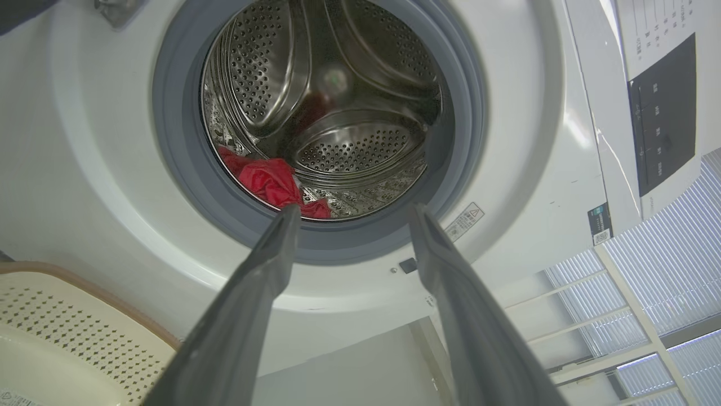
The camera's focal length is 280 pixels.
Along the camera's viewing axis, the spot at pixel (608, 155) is 29 centimetres out.
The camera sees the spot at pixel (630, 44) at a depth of 24 centimetres.
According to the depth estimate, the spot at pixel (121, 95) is 27 centimetres from the camera.
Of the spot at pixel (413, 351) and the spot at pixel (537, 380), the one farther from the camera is the spot at pixel (413, 351).
